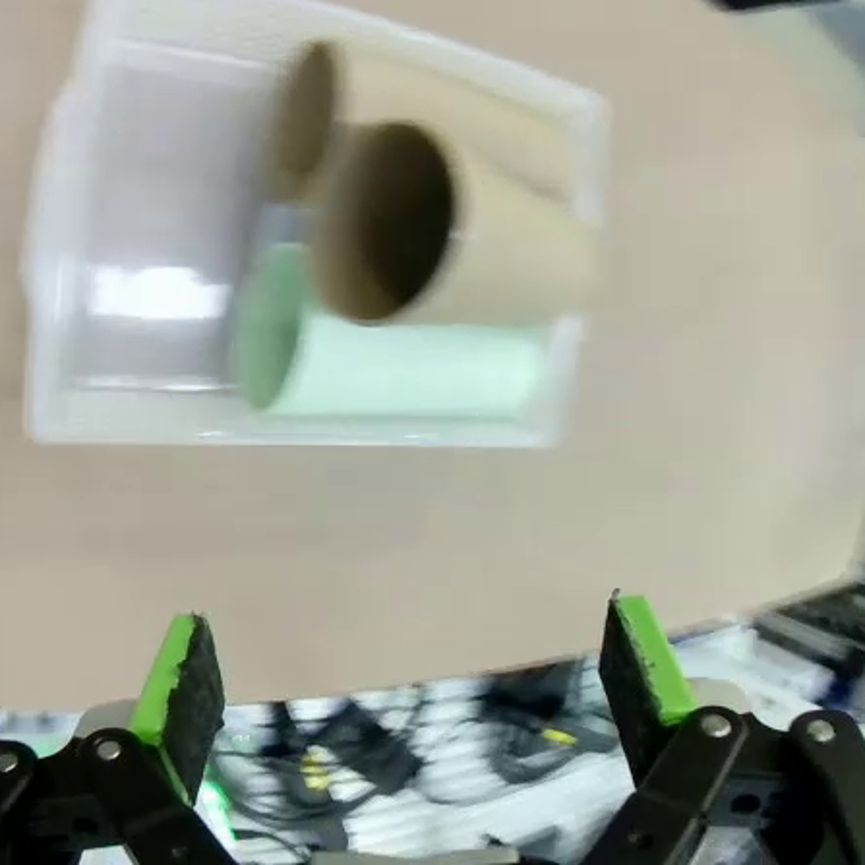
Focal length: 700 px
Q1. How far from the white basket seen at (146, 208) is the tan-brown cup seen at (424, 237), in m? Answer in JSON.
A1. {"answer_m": 0.149}

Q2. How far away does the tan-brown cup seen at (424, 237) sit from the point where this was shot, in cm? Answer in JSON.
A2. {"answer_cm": 33.1}

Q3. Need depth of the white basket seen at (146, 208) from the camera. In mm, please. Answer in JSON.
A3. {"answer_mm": 346}

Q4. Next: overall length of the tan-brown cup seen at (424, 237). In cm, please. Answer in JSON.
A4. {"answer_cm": 12.5}

